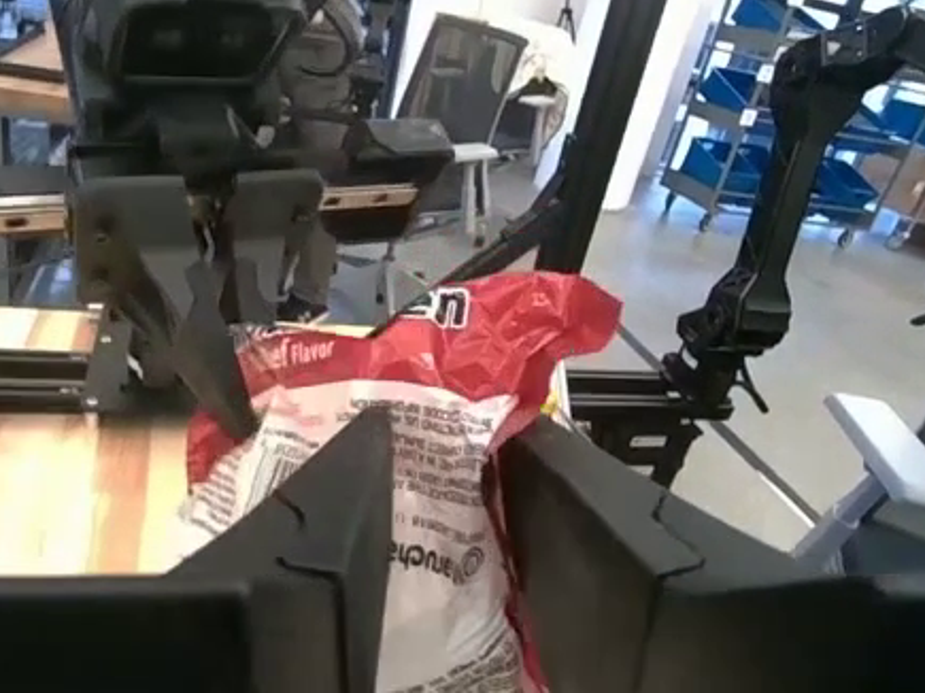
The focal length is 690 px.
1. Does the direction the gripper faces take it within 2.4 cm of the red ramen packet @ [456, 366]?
Yep.
